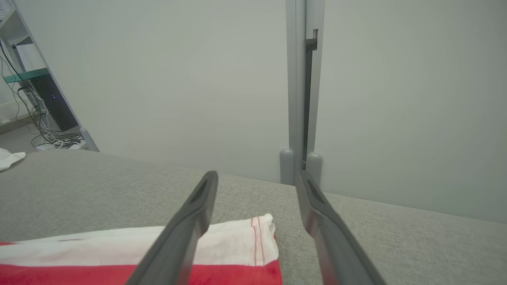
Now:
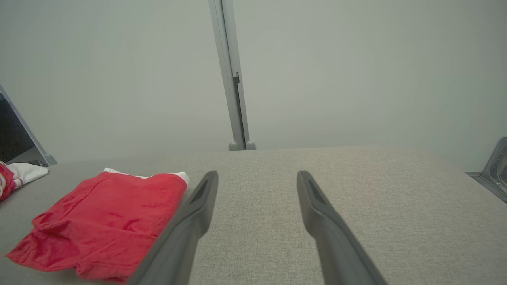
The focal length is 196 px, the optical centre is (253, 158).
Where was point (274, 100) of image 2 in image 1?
[377, 88]
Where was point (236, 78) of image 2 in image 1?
[311, 42]
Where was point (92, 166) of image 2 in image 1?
[52, 170]
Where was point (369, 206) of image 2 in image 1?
out of view
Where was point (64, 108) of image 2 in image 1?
[93, 79]
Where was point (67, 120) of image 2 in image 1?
[96, 94]
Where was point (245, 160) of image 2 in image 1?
[314, 259]
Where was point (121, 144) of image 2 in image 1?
[148, 129]
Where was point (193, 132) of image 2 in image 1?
[231, 126]
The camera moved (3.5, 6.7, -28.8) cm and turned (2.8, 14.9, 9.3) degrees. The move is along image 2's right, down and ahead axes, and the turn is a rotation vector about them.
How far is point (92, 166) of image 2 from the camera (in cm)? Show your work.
In image 1: (52, 170)
Lens distortion: too large to triangulate
Depth by eye ≈ 49.3 cm
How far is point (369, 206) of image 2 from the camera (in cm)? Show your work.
In image 1: out of view, so can't triangulate
Depth by eye ≈ 27.9 cm
